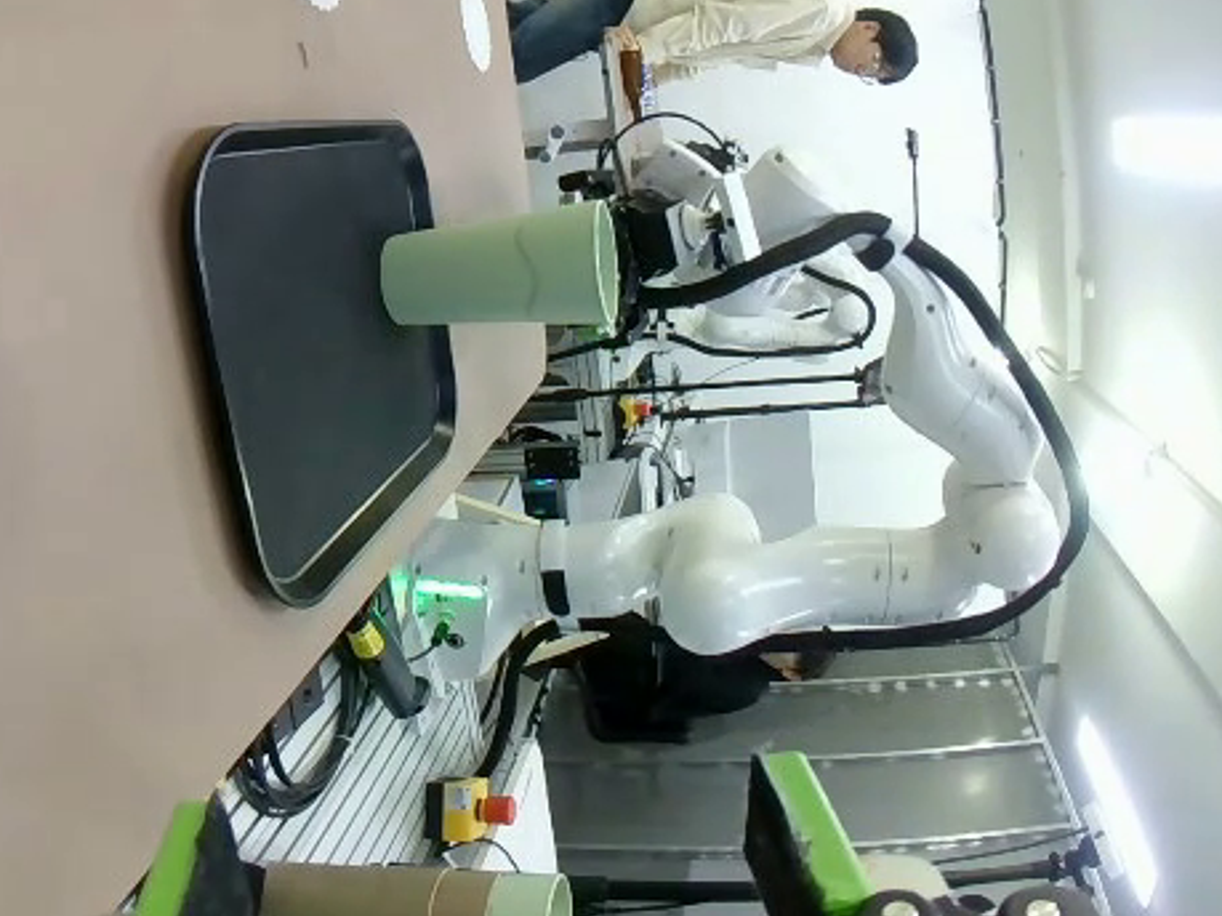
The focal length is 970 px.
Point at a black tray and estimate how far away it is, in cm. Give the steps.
Location: (334, 398)
Opposite edges: (293, 123), (355, 555)
Size in the image = √((355 - 293)² + (555 - 123)²) = 436 px
Actual size ≈ 26.4 cm
Distance from the camera = focal length · actual size / size in the image = 970 · 26.4 / 436 = 58.7 cm
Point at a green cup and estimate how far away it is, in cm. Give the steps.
Location: (541, 267)
Opposite edges: (500, 219), (500, 320)
Size in the image = 320 - 219 = 101 px
Actual size ≈ 6.9 cm
Distance from the camera = focal length · actual size / size in the image = 970 · 6.9 / 101 = 66.3 cm
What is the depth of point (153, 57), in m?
0.407
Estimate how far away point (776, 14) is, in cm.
241.0
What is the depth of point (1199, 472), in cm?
251.6
